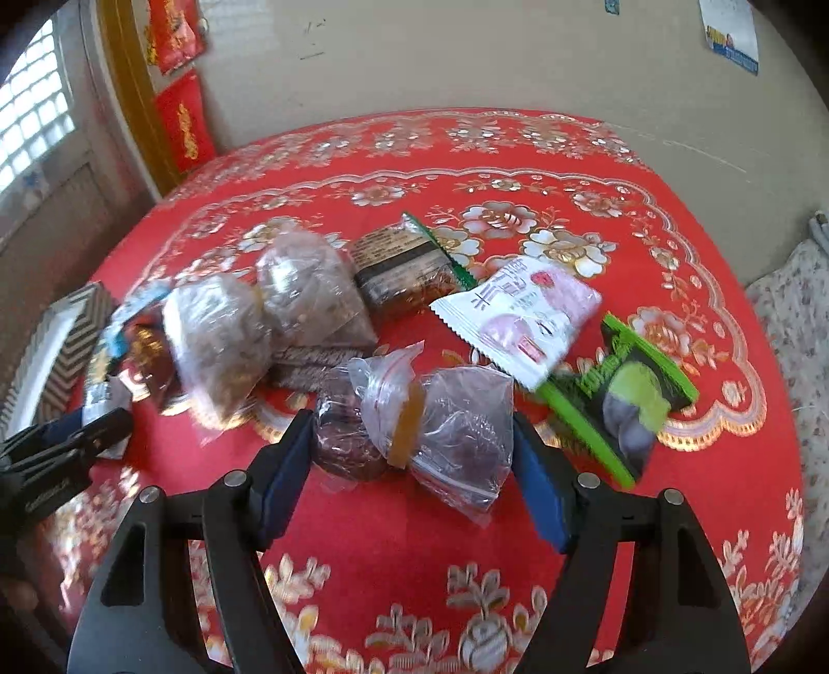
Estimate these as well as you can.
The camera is 5 inches above the table.
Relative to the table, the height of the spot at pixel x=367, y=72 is 3 inches.
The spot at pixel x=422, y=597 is 0 inches above the table.
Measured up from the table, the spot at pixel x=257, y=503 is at 2 inches.
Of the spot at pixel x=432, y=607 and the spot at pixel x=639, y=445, the spot at pixel x=639, y=445 is higher.
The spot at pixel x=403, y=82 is 2 inches above the table.
